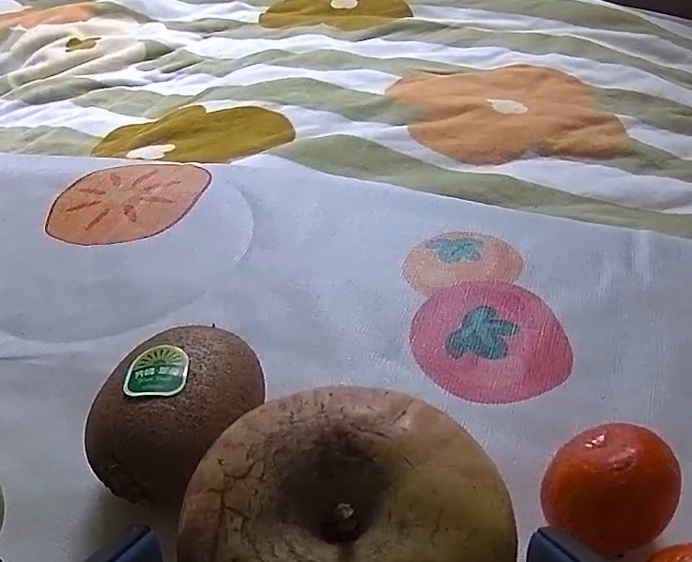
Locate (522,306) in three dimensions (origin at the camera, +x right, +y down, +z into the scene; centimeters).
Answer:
(6.7, 0.9, 26.1)

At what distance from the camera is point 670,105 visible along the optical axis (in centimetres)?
82.4

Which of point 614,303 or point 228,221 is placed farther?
point 228,221

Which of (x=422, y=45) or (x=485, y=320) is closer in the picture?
(x=485, y=320)

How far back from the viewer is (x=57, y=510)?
0.196m

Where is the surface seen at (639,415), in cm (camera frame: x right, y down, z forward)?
(9.8, 4.3, 21.6)

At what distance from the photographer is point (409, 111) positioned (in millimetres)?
799

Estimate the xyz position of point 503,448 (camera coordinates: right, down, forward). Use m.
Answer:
(0.049, 0.051, 0.209)

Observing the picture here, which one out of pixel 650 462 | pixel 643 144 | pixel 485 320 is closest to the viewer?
pixel 650 462

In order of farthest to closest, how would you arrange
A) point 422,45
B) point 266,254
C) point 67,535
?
point 422,45, point 266,254, point 67,535

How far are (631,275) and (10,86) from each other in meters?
1.042

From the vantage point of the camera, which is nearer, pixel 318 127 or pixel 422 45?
pixel 318 127

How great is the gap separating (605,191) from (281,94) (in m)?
0.401

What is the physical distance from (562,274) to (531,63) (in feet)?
2.369

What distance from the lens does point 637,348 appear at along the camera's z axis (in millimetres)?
240

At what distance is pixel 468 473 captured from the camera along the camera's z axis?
0.121m

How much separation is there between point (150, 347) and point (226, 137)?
1.950ft

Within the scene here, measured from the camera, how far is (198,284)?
280 millimetres

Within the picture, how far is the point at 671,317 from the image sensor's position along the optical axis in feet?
0.828

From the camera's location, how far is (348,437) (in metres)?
0.124

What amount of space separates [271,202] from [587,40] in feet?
2.685

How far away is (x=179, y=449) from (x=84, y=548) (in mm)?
47

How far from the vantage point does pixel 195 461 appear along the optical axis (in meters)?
0.180
